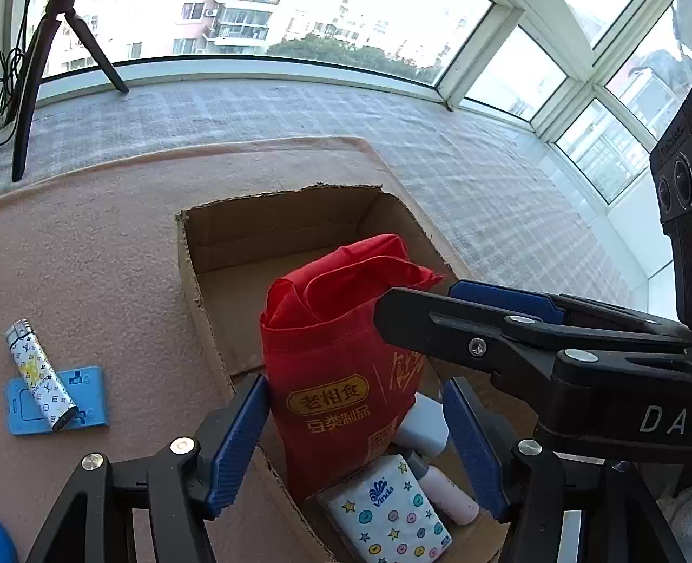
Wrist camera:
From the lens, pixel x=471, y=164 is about 0.562 meters away.
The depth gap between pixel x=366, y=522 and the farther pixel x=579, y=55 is 0.575 meters.
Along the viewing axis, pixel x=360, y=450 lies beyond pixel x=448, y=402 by 0.033 meters.
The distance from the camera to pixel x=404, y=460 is 0.174 meters.
